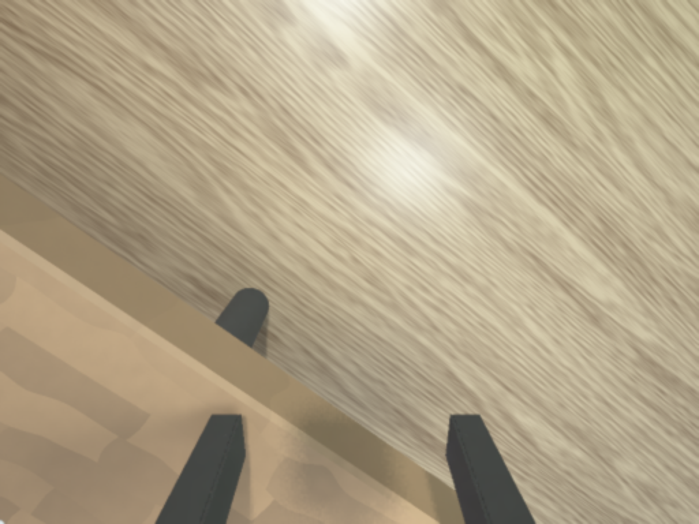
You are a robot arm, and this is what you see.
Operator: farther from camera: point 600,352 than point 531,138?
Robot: yes
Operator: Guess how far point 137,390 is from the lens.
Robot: It's about 5.2 in away.
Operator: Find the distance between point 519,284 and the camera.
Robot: Estimated at 38.3 in.
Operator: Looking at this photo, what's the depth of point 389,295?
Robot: Around 38.4 in.
